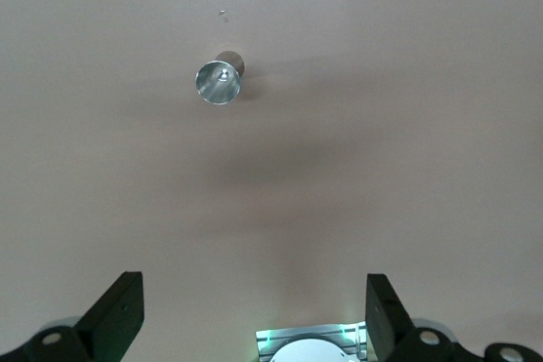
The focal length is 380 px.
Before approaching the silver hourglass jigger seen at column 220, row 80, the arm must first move 5.5 centimetres left and 10.1 centimetres up.
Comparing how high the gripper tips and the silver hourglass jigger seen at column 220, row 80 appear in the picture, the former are lower.
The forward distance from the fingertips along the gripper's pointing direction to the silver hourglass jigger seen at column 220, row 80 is 25.4 centimetres.
